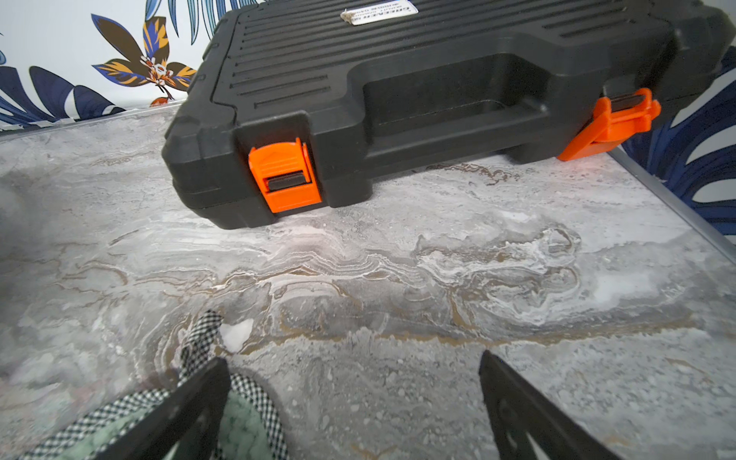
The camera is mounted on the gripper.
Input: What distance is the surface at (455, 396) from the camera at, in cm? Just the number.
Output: 12.4
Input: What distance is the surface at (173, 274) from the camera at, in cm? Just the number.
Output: 18.7
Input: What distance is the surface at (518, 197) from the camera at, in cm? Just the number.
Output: 18.6
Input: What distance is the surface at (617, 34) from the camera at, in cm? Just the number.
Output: 16.3
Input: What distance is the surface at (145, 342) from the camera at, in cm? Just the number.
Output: 15.9
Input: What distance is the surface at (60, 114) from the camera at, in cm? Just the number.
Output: 41.2
